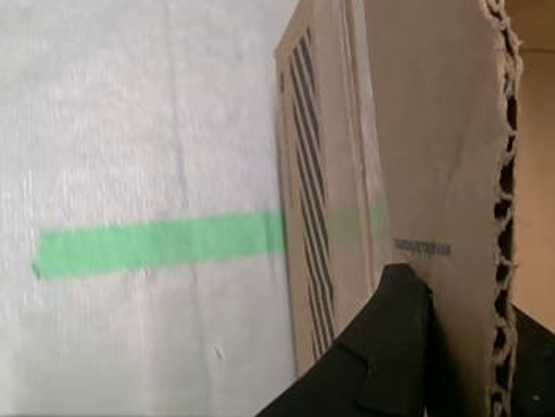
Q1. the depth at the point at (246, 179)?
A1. 9.6 inches

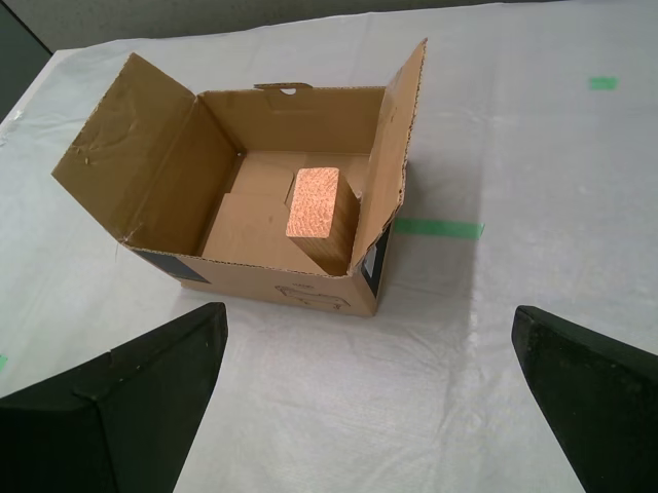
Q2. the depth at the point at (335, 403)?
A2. 14.2 inches

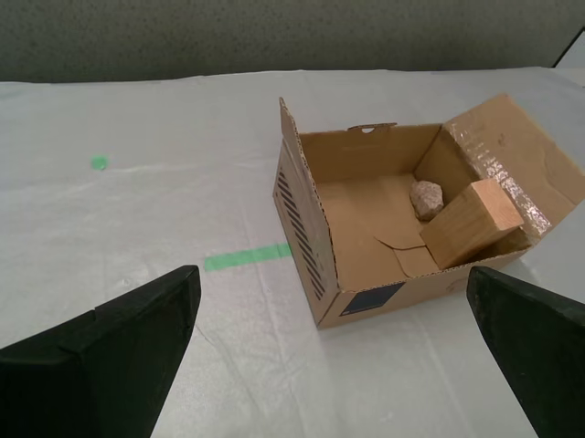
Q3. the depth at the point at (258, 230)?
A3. 18.5 inches

